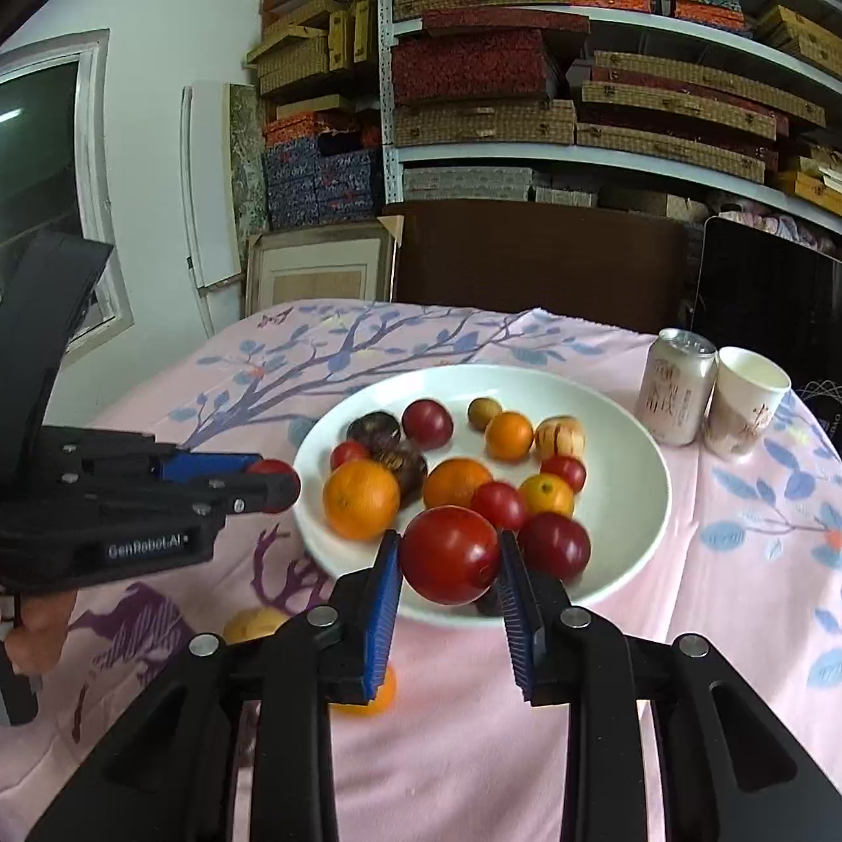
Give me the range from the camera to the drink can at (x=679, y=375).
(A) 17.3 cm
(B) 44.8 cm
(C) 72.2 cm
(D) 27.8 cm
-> (D)
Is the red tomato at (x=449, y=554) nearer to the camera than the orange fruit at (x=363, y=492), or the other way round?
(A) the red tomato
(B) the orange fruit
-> (A)
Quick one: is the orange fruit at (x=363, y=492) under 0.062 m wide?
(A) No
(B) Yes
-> (B)
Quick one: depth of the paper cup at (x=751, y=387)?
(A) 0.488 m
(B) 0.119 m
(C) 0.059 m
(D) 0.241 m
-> (D)
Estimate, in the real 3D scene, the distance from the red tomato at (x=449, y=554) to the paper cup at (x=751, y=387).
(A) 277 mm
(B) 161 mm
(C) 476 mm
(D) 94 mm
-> (A)
